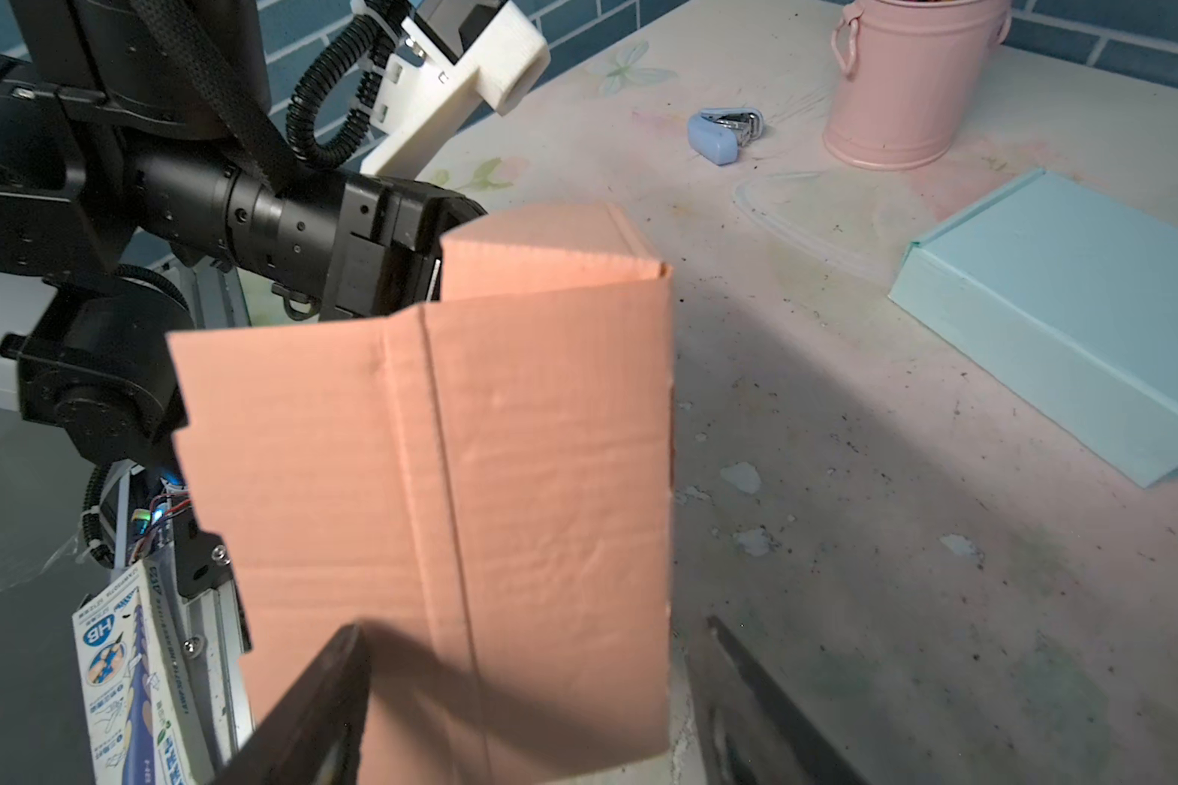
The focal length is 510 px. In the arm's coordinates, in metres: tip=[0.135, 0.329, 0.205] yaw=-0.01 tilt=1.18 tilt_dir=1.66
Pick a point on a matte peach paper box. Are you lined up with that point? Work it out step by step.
Matte peach paper box: at (426, 461)
Where the gripper would land, going straight down: (516, 646)
Error right in the image ≈ -0.006 m
Error up in the image ≈ 0.019 m
Image right, in the arm's axes = (cos(yaw), sin(yaw)) = (cos(-0.01), sin(-0.01)) = (1.000, -0.010)
Image up, in the arm's axes = (-sin(yaw), cos(yaw)) = (0.010, 1.000)
Move = error right × image right + error up × image up = -0.006 × (1.000, -0.010) + 0.019 × (0.010, 1.000) = (-0.006, 0.019) m
New position = tip + move = (0.135, 0.329) + (-0.006, 0.019) = (0.129, 0.348) m
Distance to move = √((-0.006)² + 0.019²) = 0.01992 m
Lined up (within 0.02 m)? 0.01992 < 0.02, so yes
